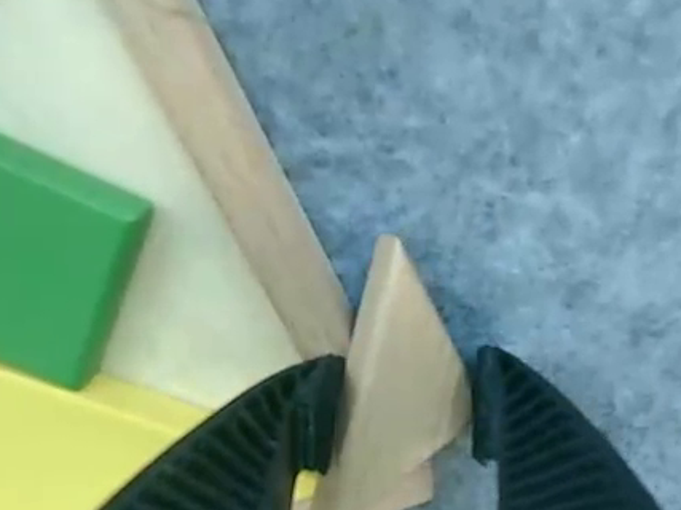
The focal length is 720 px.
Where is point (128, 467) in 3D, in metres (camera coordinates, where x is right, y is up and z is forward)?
(-0.036, -0.037, 0.128)

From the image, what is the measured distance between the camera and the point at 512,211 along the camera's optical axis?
4.39 inches

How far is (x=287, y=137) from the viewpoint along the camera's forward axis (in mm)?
112

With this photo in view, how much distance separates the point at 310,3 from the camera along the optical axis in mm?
104

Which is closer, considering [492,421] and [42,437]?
[492,421]

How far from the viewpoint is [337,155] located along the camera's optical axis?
11.2 centimetres

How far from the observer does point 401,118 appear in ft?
0.35

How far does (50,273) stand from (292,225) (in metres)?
0.04

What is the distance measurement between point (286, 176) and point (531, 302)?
0.04 metres

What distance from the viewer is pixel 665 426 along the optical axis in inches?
4.82

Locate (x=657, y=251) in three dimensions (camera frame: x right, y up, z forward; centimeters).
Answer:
(5.0, 0.1, 11.1)

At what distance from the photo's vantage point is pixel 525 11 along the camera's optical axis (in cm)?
10.0

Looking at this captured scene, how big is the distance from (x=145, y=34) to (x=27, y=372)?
60 millimetres

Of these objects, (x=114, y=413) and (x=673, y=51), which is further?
(x=114, y=413)

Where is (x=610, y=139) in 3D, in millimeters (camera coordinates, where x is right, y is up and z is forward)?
(40, 17, 105)

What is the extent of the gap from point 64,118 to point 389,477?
76 millimetres

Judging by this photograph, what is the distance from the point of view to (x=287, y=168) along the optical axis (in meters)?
0.11

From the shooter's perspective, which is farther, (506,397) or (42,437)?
(42,437)

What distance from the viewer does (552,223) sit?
0.11m
